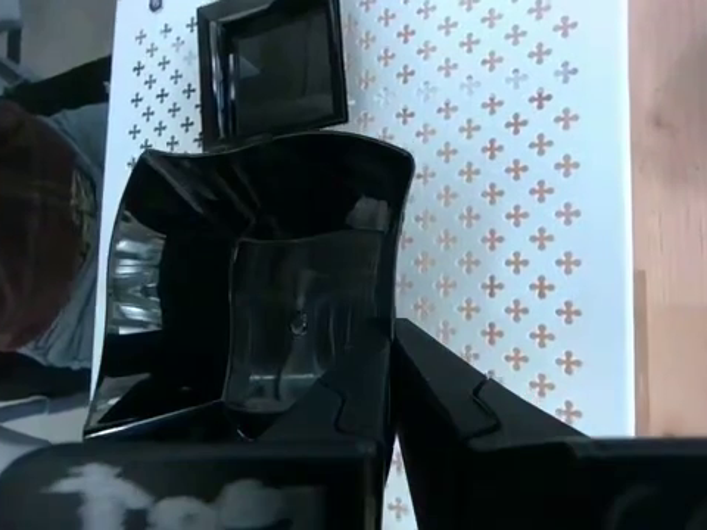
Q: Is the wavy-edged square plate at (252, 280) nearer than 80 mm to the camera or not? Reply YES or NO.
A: NO
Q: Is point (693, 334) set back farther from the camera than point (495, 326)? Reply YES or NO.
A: YES
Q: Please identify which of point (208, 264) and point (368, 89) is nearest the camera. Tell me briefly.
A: Of point (208, 264) and point (368, 89), the one in front from the camera's view is point (208, 264).
